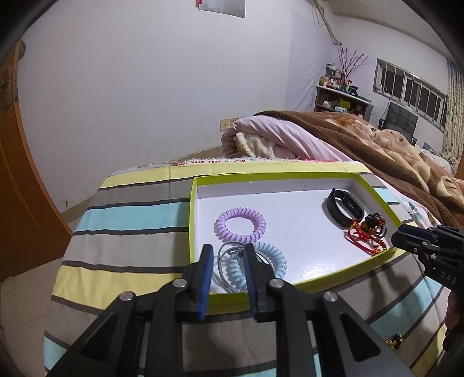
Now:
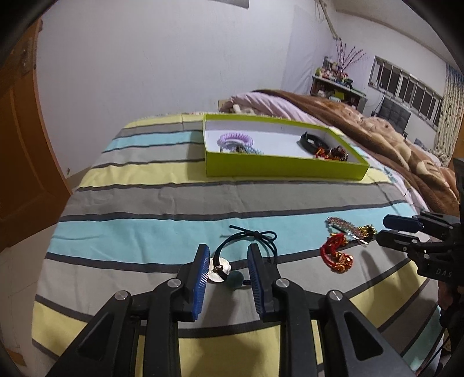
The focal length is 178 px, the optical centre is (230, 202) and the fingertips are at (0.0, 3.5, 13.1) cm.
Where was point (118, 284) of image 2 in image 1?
out of view
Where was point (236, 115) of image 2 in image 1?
[240, 168]
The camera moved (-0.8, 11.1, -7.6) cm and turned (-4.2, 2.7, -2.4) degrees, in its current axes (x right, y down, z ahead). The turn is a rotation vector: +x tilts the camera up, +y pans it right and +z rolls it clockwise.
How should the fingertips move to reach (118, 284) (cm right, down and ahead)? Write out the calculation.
Same point in image 1: out of view, so can't triangulate
Estimated depth ≈ 11.2 cm
Right of the camera ≈ -9.1 cm
Down from the camera ≈ 6.6 cm
Offset = (right, down, depth) - fingertips = (-9.1, 6.6, 11.2) - (0.0, 3.5, 13.1) = (-9.1, 3.1, -1.9) cm
Between the fingers? no
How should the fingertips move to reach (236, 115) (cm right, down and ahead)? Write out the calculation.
Same point in image 1: (240, 168)
Lens distortion: too large to triangulate
Estimated depth ≈ 31.0 cm
Right of the camera ≈ 1.1 cm
Down from the camera ≈ -16.5 cm
Offset = (right, down, depth) - fingertips = (1.1, -16.5, 31.0) - (0.0, 3.5, 13.1) = (1.1, -20.0, 17.9) cm
Between the fingers? no
